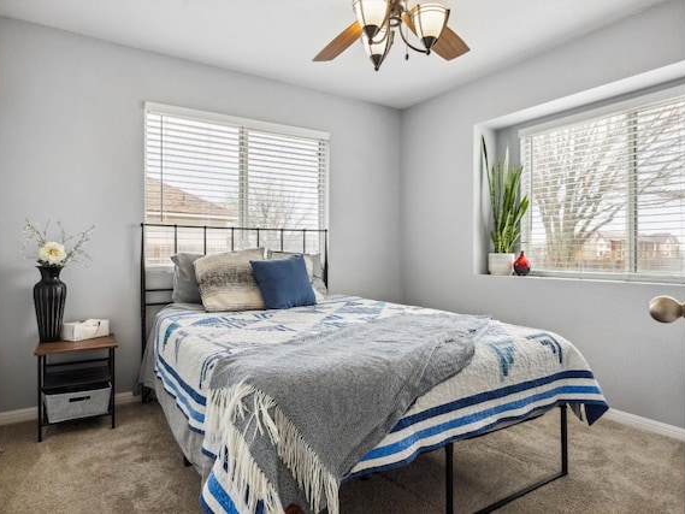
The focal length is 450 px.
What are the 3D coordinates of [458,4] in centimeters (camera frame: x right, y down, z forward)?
(69, -151, 270)

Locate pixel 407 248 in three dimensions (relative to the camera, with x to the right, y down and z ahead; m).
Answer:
(0.67, -0.09, 4.69)

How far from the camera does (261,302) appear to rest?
10.0 feet

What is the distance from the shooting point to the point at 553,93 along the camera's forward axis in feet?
11.0

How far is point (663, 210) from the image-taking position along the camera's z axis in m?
3.01

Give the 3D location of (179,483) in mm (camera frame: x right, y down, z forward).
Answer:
(-761, 1058, 2088)

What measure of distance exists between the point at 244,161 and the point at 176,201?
684 mm

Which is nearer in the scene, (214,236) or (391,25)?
(391,25)

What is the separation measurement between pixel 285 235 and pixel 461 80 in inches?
80.7

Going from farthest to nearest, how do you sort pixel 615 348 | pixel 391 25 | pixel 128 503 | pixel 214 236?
1. pixel 214 236
2. pixel 615 348
3. pixel 391 25
4. pixel 128 503

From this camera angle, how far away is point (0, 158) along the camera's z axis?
9.28 feet

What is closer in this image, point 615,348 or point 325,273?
point 615,348

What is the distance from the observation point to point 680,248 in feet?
9.60

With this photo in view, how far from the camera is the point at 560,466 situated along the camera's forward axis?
91.0 inches

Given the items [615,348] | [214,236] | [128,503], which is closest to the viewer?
[128,503]

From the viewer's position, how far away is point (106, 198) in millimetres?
3183

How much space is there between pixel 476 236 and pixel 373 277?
1.11 m

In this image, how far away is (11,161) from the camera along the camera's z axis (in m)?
2.86

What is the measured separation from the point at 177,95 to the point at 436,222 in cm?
252

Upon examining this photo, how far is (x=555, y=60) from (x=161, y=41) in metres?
2.85

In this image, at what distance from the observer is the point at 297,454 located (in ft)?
4.30

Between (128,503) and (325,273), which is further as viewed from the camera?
(325,273)

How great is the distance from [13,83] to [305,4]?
1954 mm
